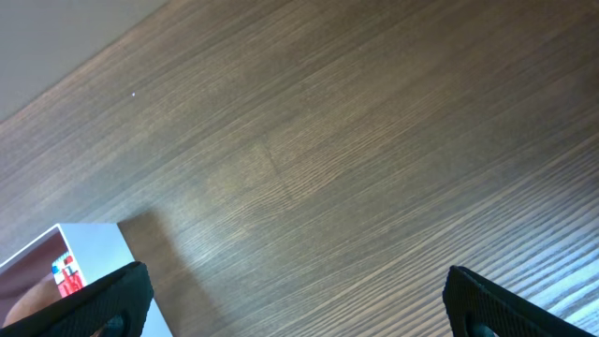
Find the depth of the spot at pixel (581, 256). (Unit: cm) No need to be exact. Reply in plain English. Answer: The spot at pixel (581, 256) sits 33 centimeters from the camera.
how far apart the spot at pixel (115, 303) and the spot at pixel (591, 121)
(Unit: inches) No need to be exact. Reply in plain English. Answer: The estimated distance from the spot at pixel (591, 121) to the spot at pixel (115, 303) is 19 inches.
